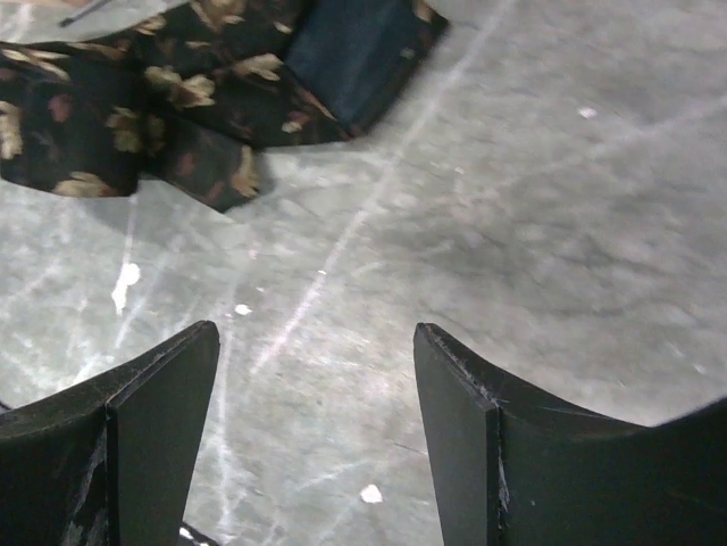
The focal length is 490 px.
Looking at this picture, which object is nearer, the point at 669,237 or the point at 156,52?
the point at 669,237

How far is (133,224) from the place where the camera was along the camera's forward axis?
0.881 ft

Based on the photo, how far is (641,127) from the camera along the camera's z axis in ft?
0.569

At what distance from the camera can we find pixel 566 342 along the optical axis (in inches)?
7.44

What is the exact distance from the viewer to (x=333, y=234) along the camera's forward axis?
22.2 centimetres

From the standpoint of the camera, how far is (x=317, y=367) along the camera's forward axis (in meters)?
0.232

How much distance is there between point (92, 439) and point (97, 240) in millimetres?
244

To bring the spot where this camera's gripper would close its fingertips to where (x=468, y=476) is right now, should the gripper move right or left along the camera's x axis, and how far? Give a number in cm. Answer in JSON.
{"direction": "right", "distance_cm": 3.4}

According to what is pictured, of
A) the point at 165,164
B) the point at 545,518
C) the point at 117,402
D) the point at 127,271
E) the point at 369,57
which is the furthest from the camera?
the point at 127,271

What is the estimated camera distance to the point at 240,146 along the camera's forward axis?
225mm

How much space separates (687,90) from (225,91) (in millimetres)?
183

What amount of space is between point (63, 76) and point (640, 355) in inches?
9.94

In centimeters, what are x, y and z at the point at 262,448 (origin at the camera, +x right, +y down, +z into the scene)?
(-5.2, 8.9, 24.9)

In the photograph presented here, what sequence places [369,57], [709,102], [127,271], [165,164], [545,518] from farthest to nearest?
[127,271], [165,164], [369,57], [709,102], [545,518]

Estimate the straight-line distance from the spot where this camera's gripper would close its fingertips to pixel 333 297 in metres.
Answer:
0.077

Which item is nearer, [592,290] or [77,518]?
[77,518]

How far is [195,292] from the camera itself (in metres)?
0.256

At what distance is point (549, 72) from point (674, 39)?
3.8cm

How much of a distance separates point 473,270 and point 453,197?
30mm

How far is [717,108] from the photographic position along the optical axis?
165 mm

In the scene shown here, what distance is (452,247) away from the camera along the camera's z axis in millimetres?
202

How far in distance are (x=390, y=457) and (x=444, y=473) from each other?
4.58 inches

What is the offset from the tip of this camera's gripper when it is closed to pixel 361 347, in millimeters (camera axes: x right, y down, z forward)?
(14, 15, 73)

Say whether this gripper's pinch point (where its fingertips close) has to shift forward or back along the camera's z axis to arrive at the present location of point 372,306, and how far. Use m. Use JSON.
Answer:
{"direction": "forward", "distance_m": 0.069}

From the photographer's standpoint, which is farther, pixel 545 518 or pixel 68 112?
pixel 68 112

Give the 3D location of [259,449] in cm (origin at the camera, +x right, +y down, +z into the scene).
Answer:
(-5.4, 9.0, 25.0)

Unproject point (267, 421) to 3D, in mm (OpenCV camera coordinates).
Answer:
(-49, 75, 246)
